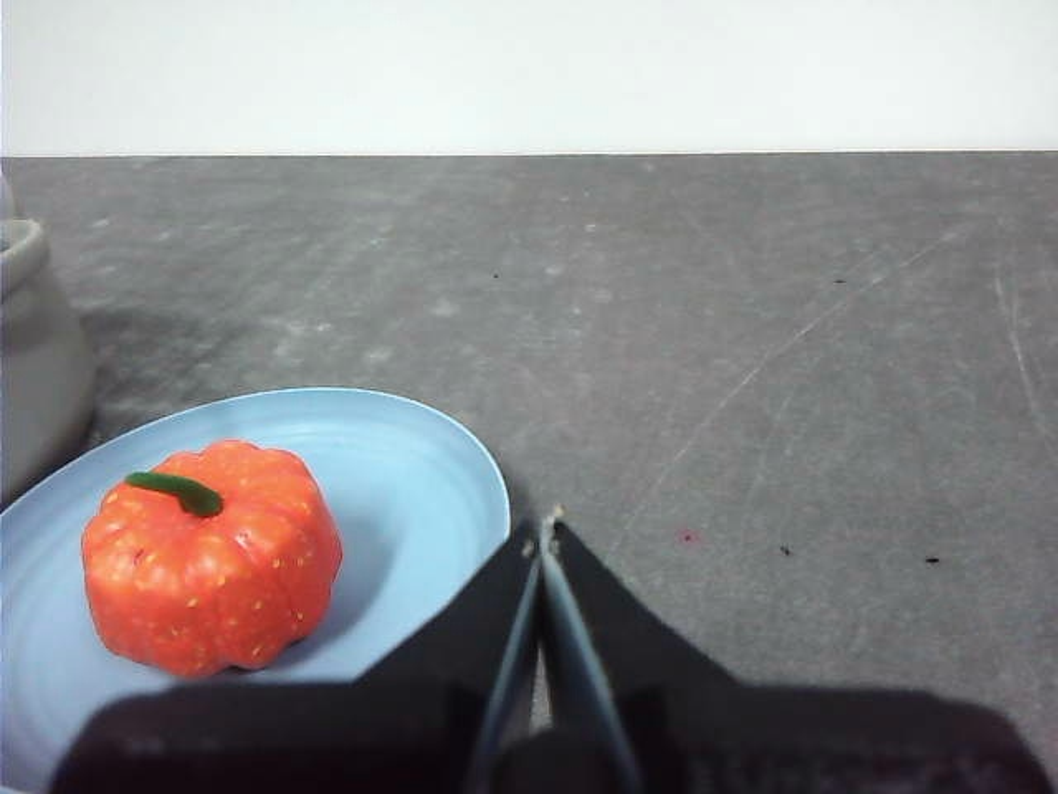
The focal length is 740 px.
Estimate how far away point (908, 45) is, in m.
0.632
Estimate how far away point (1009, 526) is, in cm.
28.6
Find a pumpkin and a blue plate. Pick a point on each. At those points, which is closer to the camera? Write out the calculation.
Pumpkin: pixel (212, 558), depth: about 22.2 cm
Blue plate: pixel (414, 480), depth: about 32.2 cm
Comparison: 22.2 < 32.2
Closer to the camera: pumpkin
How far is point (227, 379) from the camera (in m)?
0.408
